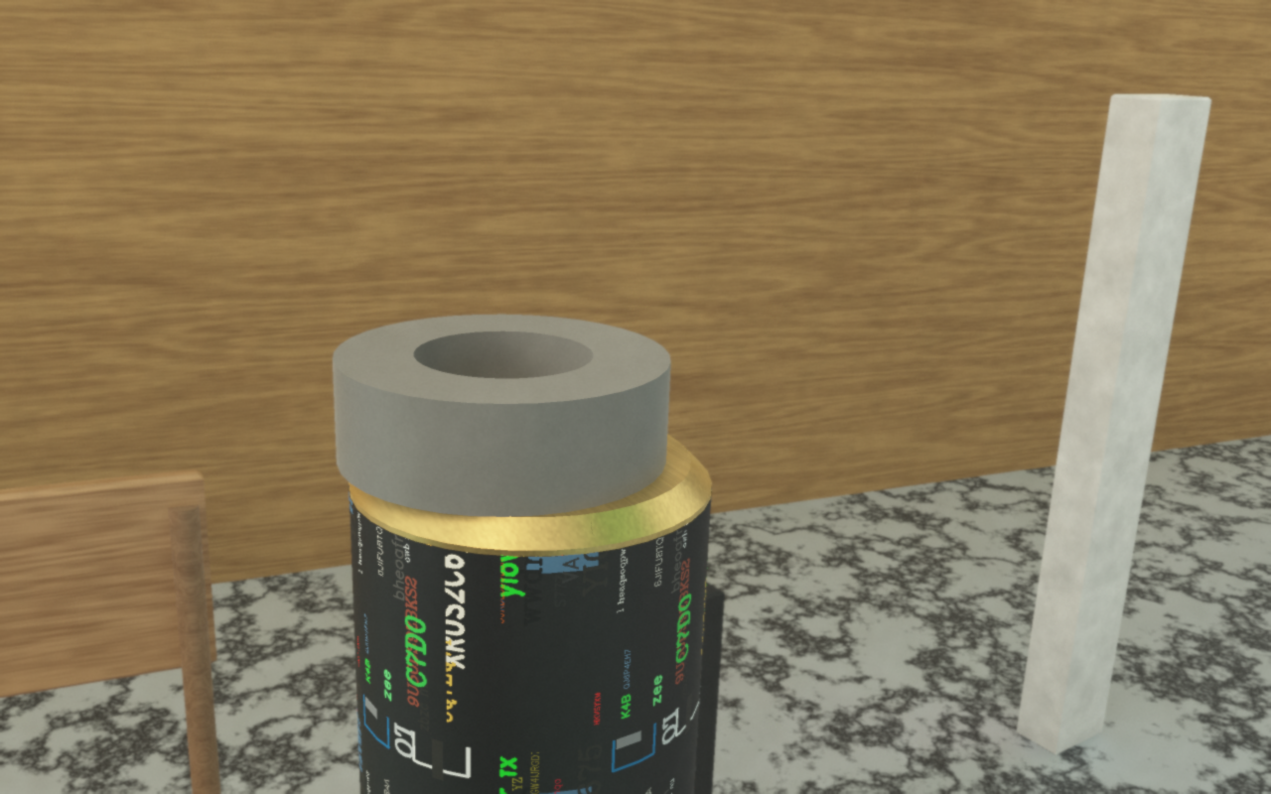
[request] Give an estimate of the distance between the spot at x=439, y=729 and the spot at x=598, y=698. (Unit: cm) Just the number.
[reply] 3
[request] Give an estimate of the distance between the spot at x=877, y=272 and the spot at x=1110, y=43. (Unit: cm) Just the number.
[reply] 95
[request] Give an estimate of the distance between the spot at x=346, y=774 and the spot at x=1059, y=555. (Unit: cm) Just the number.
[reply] 133
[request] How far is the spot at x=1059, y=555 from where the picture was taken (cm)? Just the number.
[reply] 218
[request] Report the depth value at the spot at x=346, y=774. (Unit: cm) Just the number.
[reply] 212
